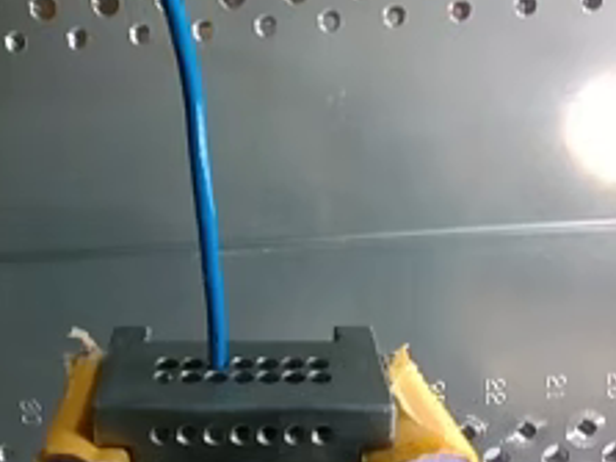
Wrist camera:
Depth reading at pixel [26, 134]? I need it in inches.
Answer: about 10.5 inches
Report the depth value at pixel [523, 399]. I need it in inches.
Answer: about 11.4 inches
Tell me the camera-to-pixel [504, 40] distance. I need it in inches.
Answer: about 10.6 inches
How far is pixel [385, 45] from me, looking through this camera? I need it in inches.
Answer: about 10.6 inches
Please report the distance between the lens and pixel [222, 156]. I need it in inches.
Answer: about 10.7 inches
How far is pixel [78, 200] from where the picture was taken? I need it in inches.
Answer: about 10.7 inches
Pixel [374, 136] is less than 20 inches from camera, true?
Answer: yep
